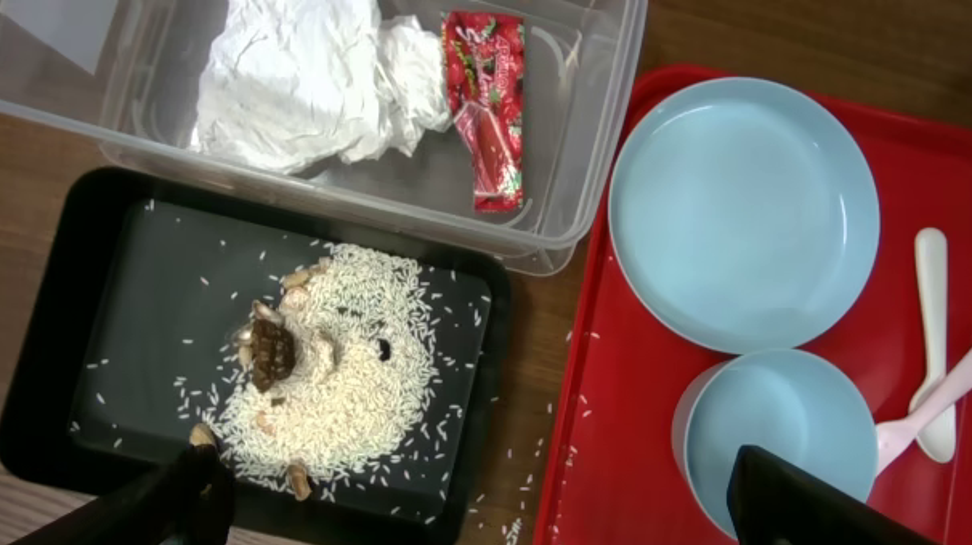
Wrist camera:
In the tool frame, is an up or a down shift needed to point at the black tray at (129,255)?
down
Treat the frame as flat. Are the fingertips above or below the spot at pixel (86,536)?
above
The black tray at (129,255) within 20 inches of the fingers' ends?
yes
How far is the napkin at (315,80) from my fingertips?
12.1 inches
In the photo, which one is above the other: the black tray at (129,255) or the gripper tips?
the black tray at (129,255)
